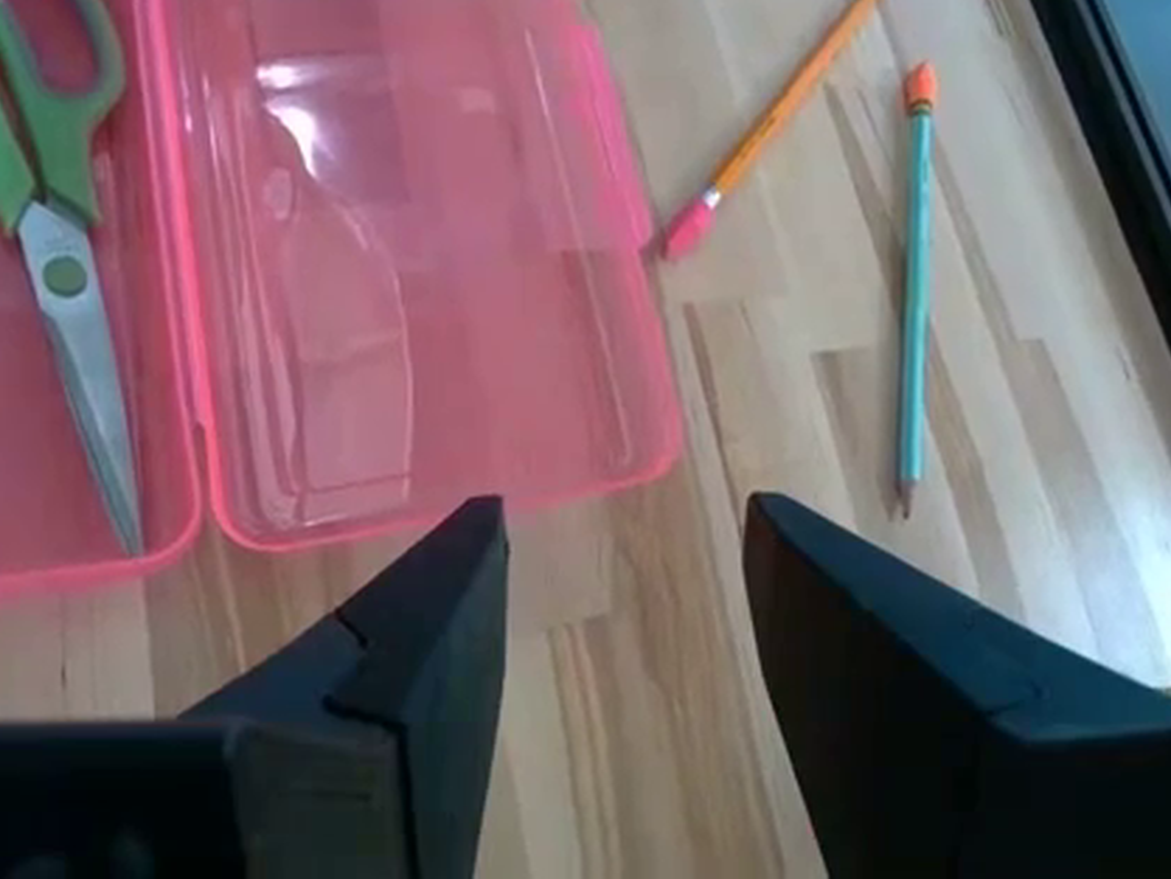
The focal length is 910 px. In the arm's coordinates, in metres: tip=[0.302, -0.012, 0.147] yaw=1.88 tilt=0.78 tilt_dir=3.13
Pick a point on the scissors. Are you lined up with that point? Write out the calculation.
Scissors: at (40, 195)
Going straight down, the gripper lands at: (415, 639)
Error right in the picture ≈ -0.112 m
Error up in the picture ≈ 0.113 m
Picture right, in the arm's axes = (cos(yaw), sin(yaw)) = (cos(1.88), sin(1.88)) = (-0.304, 0.953)
Picture up, in the arm's axes = (-sin(yaw), cos(yaw)) = (-0.953, -0.304)
Move = error right * picture right + error up * picture up = -0.112 * (-0.304, 0.953) + 0.113 * (-0.953, -0.304) = (-0.074, -0.141) m
New position = tip + move = (0.302, -0.012) + (-0.074, -0.141) = (0.228, -0.153) m
Length of the move = sqrt((-0.074)^2 + (-0.141)^2) = 0.159 m
Lined up (within 0.02 m)? 0.159 >= 0.02, so no
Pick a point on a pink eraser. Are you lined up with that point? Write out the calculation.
Pink eraser: at (689, 223)
Going straight down, the gripper lands at: (415, 639)
Error right in the picture ≈ 0.089 m
Error up in the picture ≈ 0.144 m
Picture right, in the arm's axes = (cos(yaw), sin(yaw)) = (cos(1.88), sin(1.88)) = (-0.304, 0.953)
Picture up, in the arm's axes = (-sin(yaw), cos(yaw)) = (-0.953, -0.304)
Move = error right * picture right + error up * picture up = 0.089 * (-0.304, 0.953) + 0.144 * (-0.953, -0.304) = (-0.164, 0.041) m
New position = tip + move = (0.302, -0.012) + (-0.164, 0.041) = (0.138, 0.029) m
Length of the move = sqrt((-0.164)^2 + 0.041^2) = 0.169 m
Lined up (within 0.02 m)? 0.169 >= 0.02, so no
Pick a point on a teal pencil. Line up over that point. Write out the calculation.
Teal pencil: at (919, 88)
Going straight down, the gripper lands at: (415, 639)
Error right in the picture ≈ 0.203 m
Error up in the picture ≈ 0.232 m
Picture right, in the arm's axes = (cos(yaw), sin(yaw)) = (cos(1.88), sin(1.88)) = (-0.304, 0.953)
Picture up, in the arm's axes = (-sin(yaw), cos(yaw)) = (-0.953, -0.304)
Move = error right * picture right + error up * picture up = 0.203 * (-0.304, 0.953) + 0.232 * (-0.953, -0.304) = (-0.283, 0.123) m
New position = tip + move = (0.302, -0.012) + (-0.283, 0.123) = (0.019, 0.111) m
Length of the move = sqrt((-0.283)^2 + 0.123^2) = 0.309 m
Already lined up (within 0.02 m)? 0.309 >= 0.02, so no
